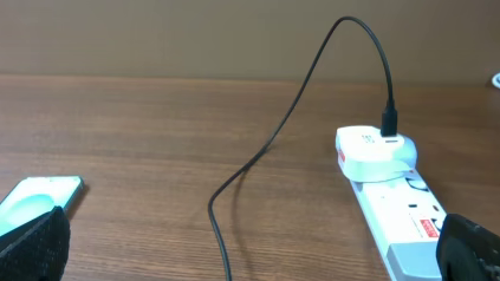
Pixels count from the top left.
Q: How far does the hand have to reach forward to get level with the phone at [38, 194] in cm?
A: 22.8 cm
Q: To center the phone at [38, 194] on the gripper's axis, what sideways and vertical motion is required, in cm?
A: left by 21.6 cm, down by 17.9 cm
